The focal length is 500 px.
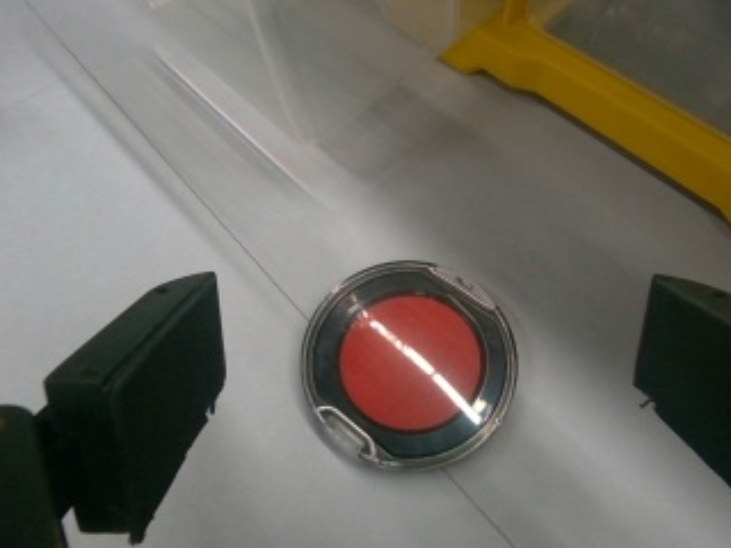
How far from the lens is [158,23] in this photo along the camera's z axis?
241 mm

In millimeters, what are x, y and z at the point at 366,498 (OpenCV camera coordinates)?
(0, 61, 134)

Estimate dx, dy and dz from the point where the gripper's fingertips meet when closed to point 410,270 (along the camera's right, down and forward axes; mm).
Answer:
(1, -7, 44)

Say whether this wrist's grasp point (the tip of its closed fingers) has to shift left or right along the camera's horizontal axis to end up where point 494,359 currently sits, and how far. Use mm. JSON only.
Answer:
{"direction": "right", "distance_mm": 24}

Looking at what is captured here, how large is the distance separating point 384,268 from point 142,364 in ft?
0.321

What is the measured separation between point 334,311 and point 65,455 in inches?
3.70

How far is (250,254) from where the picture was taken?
0.175 m

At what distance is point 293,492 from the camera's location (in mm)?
137

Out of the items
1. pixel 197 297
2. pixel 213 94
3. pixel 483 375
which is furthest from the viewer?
pixel 213 94

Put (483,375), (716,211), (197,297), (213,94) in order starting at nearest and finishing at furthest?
(197,297) → (483,375) → (716,211) → (213,94)

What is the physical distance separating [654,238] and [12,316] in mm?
218

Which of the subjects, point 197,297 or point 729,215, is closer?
point 197,297

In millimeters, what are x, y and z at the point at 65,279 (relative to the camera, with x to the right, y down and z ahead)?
(-104, 2, 176)

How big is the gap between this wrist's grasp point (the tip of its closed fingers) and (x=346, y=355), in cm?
4.1

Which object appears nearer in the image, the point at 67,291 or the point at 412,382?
the point at 412,382

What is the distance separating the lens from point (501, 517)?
129 millimetres

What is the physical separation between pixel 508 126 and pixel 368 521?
14.8 cm

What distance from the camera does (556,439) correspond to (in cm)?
13.7

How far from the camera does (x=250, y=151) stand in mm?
198

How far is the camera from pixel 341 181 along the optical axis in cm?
18.6

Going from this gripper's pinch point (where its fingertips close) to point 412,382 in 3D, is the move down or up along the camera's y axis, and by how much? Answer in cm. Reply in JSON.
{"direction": "down", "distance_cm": 2.4}

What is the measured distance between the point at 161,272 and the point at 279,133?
0.236 feet

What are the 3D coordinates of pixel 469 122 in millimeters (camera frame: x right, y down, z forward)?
(41, -60, 195)

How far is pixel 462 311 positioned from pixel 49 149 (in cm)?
18.0

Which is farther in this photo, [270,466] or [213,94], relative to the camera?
[213,94]

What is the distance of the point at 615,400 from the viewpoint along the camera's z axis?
5.52 inches

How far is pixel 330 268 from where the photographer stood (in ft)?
0.555
